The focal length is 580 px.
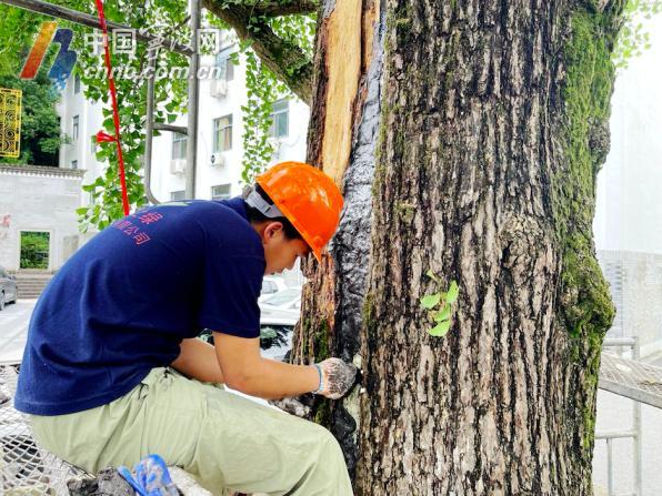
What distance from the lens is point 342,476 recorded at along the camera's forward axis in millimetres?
1688

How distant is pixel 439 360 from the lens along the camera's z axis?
169 centimetres

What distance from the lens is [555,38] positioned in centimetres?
181

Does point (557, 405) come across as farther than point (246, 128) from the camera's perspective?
No

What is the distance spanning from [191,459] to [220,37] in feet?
59.5

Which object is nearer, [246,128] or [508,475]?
[508,475]

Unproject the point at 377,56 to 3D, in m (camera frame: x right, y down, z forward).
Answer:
(0.17, -0.71, 2.13)

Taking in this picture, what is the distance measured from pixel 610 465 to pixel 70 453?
3813 mm

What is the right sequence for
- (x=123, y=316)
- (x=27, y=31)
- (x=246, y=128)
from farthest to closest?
(x=246, y=128)
(x=27, y=31)
(x=123, y=316)

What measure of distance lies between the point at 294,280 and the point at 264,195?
14.7 metres

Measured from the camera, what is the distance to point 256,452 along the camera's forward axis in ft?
5.47

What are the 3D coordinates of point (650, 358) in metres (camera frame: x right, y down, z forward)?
(6.21, 2.16, 11.26)

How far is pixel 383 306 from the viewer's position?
1.78 metres

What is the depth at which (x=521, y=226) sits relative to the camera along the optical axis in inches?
65.9

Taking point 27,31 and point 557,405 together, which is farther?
point 27,31

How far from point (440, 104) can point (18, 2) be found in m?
3.13

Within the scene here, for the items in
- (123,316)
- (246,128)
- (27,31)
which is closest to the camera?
(123,316)

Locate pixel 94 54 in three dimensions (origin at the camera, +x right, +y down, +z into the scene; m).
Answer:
(-2.15, -1.76, 5.28)

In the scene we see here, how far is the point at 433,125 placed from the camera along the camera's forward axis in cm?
174

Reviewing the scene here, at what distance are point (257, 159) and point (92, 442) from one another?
5591mm

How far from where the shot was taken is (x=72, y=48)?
18.0 feet

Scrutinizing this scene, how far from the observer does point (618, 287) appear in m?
10.7

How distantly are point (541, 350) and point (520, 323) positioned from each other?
111 millimetres
